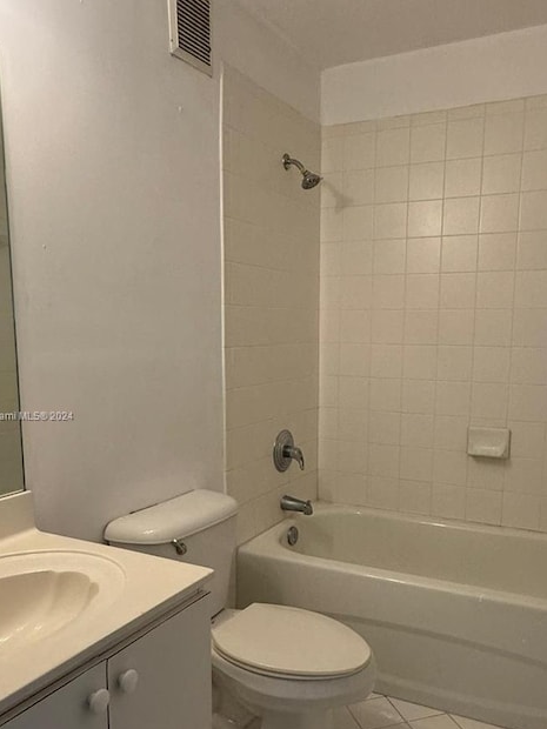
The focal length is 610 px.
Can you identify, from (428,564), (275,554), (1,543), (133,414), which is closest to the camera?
(1,543)

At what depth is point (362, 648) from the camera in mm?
1598

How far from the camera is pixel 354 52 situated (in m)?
2.56

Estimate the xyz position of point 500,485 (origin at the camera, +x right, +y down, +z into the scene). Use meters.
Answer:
(0.95, 0.50, 2.46)

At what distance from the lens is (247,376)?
2.24m

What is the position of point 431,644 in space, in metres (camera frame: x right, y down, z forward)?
(0.54, 0.95, 1.96)

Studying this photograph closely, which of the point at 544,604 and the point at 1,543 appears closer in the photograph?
the point at 1,543

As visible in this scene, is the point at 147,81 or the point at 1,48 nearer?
the point at 1,48

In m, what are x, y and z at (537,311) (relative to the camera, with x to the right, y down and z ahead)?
(1.04, -0.21, 2.37)

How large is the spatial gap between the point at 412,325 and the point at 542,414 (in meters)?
0.65

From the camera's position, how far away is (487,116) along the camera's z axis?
2.44m

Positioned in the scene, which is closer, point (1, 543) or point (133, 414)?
point (1, 543)

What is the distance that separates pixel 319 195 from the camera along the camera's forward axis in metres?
2.75

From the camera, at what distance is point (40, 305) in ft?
4.73

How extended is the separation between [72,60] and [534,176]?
1.70m

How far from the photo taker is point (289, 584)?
2.12 meters

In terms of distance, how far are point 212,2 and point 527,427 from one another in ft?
6.19

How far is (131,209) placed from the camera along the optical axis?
171cm

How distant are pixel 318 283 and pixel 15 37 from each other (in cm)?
163

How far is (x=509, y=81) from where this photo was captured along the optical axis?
2.39 m

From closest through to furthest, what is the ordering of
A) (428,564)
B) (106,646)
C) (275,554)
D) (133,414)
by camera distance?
(106,646) < (133,414) < (275,554) < (428,564)

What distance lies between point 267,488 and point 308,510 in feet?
0.64

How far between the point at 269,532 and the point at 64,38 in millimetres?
1719
